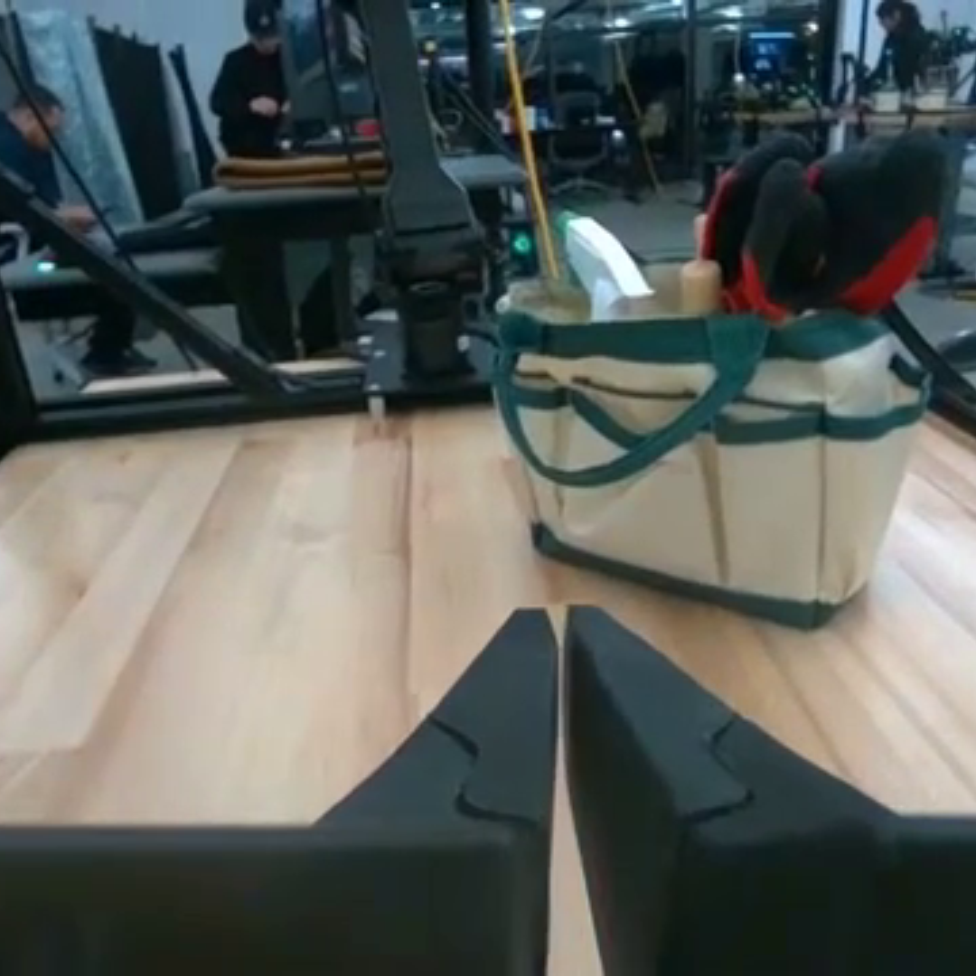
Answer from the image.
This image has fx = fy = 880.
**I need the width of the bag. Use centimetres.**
17.3 centimetres

